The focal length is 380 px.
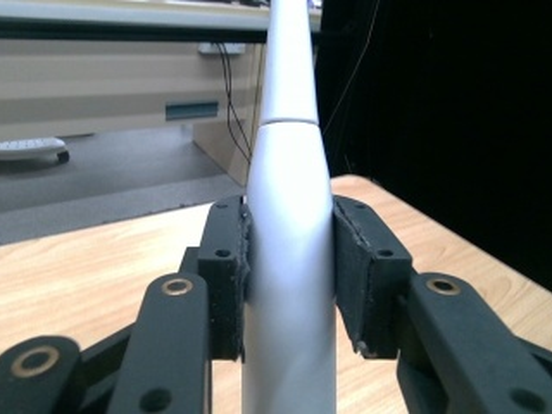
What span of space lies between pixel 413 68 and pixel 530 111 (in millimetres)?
388

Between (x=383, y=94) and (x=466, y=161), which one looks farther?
(x=383, y=94)

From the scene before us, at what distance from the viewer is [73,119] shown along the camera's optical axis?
117.0 centimetres

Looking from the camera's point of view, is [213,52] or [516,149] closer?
[516,149]

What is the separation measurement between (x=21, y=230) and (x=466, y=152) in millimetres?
1452

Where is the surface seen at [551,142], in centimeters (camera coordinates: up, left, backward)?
(15.8, -67.0, -96.0)

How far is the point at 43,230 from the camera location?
1.231m

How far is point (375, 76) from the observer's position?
131.2 centimetres

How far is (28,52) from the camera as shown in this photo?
3.307 ft

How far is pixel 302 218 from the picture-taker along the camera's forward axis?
9.2cm

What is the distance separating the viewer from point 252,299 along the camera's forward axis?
0.093 m

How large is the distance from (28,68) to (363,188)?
1.042m

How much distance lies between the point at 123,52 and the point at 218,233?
1.274m

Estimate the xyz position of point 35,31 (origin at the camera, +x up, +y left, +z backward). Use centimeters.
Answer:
(36.7, 50.3, -74.3)

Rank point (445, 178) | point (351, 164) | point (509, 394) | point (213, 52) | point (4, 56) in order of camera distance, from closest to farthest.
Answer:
point (509, 394) → point (4, 56) → point (445, 178) → point (213, 52) → point (351, 164)

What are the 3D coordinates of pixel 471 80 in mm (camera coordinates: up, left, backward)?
(357, -549, -1092)

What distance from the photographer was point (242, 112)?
152.7cm

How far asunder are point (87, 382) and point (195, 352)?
0.022 metres

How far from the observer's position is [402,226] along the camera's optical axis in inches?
18.13

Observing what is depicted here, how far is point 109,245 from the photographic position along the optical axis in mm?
351

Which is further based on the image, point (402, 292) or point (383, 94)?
point (383, 94)

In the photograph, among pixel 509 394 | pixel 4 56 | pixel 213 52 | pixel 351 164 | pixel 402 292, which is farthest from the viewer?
pixel 351 164

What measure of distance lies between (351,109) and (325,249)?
132.2 centimetres
